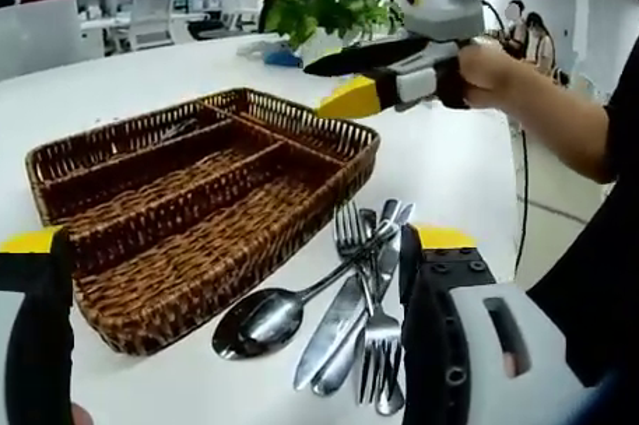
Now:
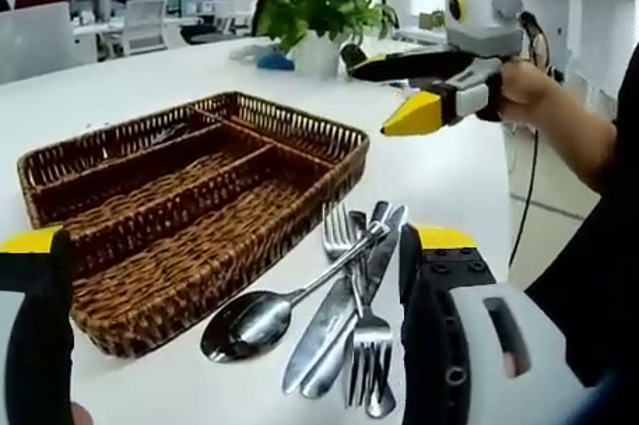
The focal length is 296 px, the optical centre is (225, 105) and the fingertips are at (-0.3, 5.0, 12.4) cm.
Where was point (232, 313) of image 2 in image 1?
[243, 311]
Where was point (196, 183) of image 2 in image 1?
[207, 179]
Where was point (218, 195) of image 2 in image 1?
[230, 191]
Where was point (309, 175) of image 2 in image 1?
[321, 173]
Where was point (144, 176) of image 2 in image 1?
[154, 172]
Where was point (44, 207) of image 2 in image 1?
[52, 202]
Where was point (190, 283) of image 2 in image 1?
[204, 280]
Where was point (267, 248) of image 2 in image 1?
[279, 245]
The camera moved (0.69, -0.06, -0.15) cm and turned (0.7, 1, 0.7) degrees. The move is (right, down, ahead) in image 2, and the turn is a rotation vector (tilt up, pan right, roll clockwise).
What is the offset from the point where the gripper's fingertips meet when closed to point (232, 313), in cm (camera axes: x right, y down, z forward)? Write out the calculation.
In image 1: (243, 311)
Lens distortion: too large to triangulate
Depth ≈ 16.5 cm
Right of the camera ≈ 0.5 cm
Down from the camera ≈ 14.2 cm
From the fingertips = (right, down, depth) - fingertips = (0.5, 14.2, 16.5) - (-0.3, 5.0, 12.4) = (0.8, 9.2, 4.1) cm
Would the fingertips close on that exact spot? no
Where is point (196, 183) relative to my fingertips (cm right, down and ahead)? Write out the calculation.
In image 1: (207, 179)
Lens distortion: small
With the camera's turn undone = (207, 179) rotated by (-0.7, -1, -0.7) degrees = (203, 183)
Shift in x = 203 - 196 = 7 px, too small to triangulate
Depth ≈ 25.5 cm
Right of the camera ≈ -2.6 cm
Down from the camera ≈ 7.0 cm
From the fingertips = (right, down, depth) - fingertips = (-2.6, 7.0, 25.5) - (-0.3, 5.0, 12.4) = (-2.3, 2.0, 13.1) cm
Would the fingertips close on that exact spot? no
